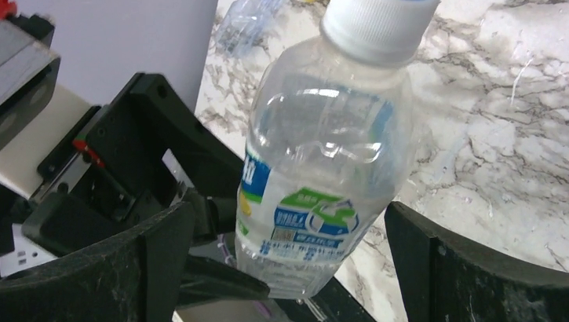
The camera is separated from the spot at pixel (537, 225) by 27.6 centimeters.
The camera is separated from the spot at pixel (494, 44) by 29.4 centimeters.
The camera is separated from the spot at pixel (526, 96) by 27.7 centimeters.
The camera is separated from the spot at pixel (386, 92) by 11.3 centimeters.
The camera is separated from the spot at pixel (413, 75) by 35.5 centimeters.
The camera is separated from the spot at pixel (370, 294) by 41.3 centimeters.
